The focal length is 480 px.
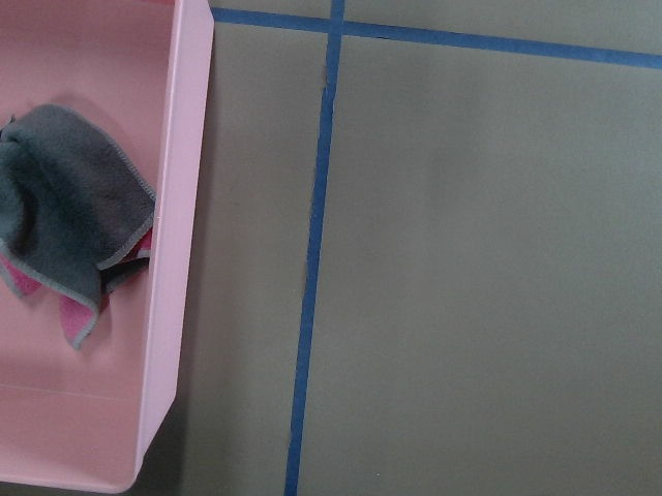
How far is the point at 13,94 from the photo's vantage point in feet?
1.18

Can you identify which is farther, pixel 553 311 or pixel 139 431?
pixel 553 311

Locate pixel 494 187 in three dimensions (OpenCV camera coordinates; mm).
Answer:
(127, -46, 373)

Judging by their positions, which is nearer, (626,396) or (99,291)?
(99,291)

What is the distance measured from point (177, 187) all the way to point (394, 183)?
0.16 meters

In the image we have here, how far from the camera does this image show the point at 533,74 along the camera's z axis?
367 mm

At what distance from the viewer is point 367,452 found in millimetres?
388

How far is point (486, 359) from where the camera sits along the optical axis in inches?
15.11

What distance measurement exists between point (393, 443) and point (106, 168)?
0.999 feet

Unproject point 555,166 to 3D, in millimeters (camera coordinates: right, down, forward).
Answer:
(174, -62, 372)

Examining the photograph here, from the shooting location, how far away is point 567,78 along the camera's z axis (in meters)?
0.37

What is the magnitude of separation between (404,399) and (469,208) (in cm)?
16.1

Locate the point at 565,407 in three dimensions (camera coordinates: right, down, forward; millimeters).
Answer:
(189, 131, 388)

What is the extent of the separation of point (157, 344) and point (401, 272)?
186 mm

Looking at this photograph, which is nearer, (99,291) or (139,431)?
(139,431)

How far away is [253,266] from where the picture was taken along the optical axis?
37.5 cm

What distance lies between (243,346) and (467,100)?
0.850ft

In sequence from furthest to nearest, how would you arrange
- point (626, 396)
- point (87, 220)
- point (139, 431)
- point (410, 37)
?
point (626, 396) → point (410, 37) → point (87, 220) → point (139, 431)

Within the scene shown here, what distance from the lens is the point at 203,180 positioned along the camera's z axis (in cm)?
36.9

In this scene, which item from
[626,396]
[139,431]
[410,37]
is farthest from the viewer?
[626,396]

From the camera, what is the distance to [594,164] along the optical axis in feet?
1.22

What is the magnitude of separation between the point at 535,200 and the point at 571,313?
0.313 feet

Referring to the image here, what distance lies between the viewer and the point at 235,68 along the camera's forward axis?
0.36 meters
